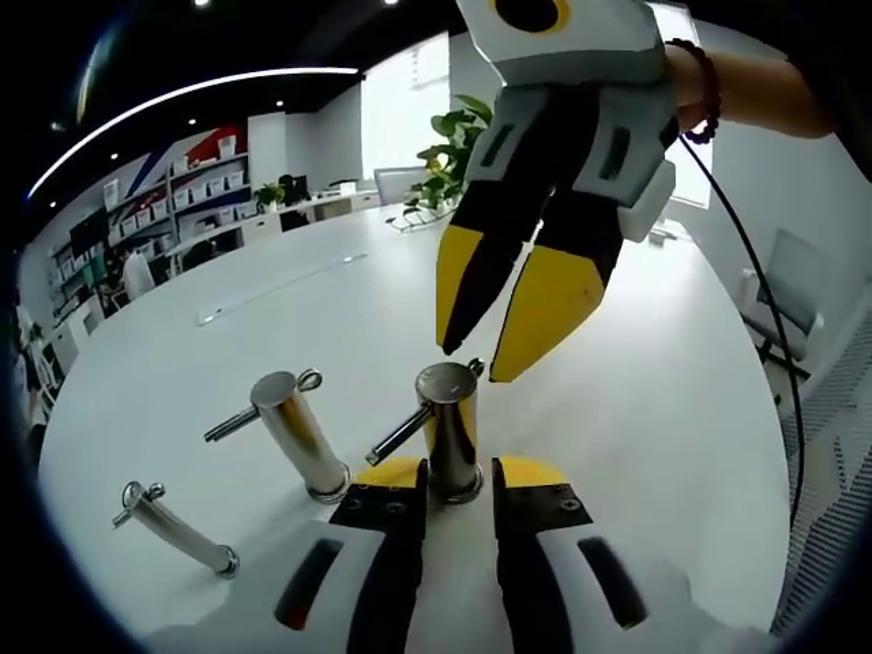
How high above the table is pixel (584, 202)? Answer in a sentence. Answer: It's 117 mm up.
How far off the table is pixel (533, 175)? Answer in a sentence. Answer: It's 124 mm up.
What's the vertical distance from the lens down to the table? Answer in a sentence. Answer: It's 124 mm up.
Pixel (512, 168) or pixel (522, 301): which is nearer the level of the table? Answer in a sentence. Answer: Pixel (522, 301) is lower.
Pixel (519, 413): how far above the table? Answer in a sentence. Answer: It's 0 mm up.
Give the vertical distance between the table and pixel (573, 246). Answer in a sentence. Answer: Its height is 104 mm.
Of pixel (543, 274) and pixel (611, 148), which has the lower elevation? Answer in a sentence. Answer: Pixel (543, 274) is lower.
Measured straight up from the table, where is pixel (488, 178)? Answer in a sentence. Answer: It's 122 mm up.
